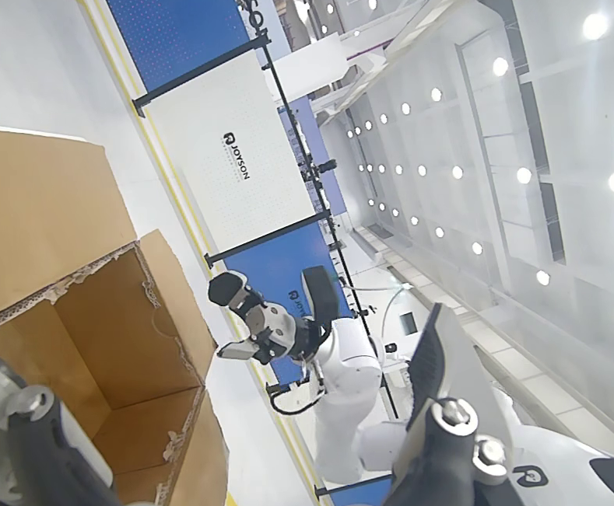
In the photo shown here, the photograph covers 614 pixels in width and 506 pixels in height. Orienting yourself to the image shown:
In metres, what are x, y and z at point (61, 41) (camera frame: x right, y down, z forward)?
(-1.450, -1.277, 2.118)

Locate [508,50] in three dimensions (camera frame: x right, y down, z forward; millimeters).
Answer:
(2707, -2732, 5579)

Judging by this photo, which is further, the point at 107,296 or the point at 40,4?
the point at 40,4

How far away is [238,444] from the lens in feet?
8.177

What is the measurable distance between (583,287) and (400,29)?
15.680 feet

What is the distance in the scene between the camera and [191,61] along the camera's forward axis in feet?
9.393

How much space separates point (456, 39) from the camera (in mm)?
6277

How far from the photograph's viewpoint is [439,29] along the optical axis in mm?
6492

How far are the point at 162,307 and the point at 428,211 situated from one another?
26.960ft

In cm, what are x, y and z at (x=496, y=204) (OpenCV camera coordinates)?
(305.8, -77.8, 656.0)

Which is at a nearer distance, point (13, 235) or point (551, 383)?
point (13, 235)

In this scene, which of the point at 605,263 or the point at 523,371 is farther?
the point at 523,371

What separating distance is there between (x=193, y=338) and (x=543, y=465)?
0.467 metres

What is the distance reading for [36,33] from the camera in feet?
6.068

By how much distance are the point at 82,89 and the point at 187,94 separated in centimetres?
89.2

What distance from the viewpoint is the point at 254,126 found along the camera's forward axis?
2954mm

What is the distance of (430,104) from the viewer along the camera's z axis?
7.235 m

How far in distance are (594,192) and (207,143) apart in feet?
15.859

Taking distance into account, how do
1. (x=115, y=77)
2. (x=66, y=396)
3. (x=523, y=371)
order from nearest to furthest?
(x=66, y=396) → (x=115, y=77) → (x=523, y=371)

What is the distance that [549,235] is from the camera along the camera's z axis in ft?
19.322

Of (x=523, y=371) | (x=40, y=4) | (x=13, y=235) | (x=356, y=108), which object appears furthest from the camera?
(x=356, y=108)

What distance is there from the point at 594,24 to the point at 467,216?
334.2 centimetres

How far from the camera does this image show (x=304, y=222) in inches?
124.80
